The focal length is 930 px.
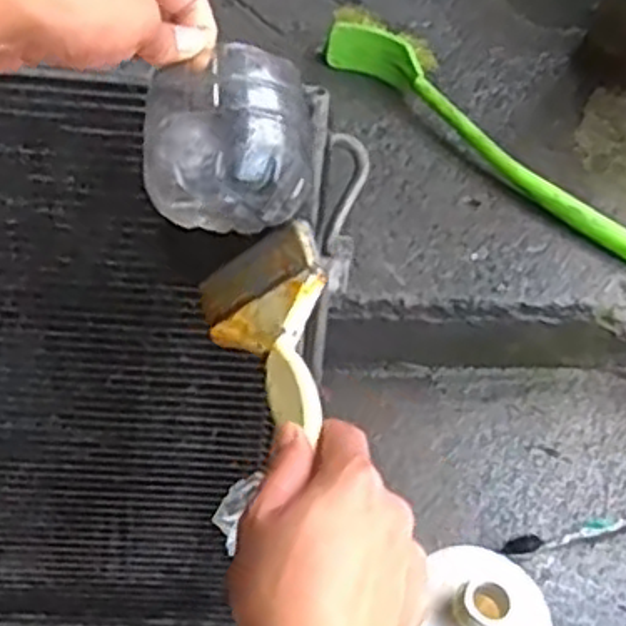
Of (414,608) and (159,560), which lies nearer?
(414,608)

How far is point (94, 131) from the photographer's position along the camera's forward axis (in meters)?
0.487

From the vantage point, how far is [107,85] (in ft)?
1.569

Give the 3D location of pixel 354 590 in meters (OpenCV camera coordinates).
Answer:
(0.016, 0.105, 0.352)

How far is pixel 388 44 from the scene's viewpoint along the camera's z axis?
0.886m

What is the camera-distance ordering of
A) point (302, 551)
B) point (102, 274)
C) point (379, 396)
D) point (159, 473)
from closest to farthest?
point (302, 551), point (102, 274), point (159, 473), point (379, 396)

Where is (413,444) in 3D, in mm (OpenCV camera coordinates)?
(83, 109, 773)

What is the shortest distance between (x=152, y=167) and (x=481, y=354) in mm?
458

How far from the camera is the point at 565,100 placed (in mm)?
928

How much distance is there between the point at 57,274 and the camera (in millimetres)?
521

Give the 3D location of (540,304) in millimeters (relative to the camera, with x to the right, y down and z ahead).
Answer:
(186, -7, 771)

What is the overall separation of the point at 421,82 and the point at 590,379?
0.313 metres

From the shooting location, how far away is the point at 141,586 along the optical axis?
63.4cm

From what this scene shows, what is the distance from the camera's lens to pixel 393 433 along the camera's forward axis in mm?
778

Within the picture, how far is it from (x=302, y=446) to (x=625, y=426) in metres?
0.486

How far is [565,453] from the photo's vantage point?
788 mm

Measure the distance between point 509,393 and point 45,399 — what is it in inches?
16.84

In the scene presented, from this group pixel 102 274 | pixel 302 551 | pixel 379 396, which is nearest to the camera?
pixel 302 551

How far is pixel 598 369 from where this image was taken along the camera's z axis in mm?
842

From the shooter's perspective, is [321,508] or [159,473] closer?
[321,508]

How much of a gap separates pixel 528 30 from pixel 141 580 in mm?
713

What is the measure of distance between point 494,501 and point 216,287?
366 millimetres

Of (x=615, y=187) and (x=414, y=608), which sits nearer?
(x=414, y=608)
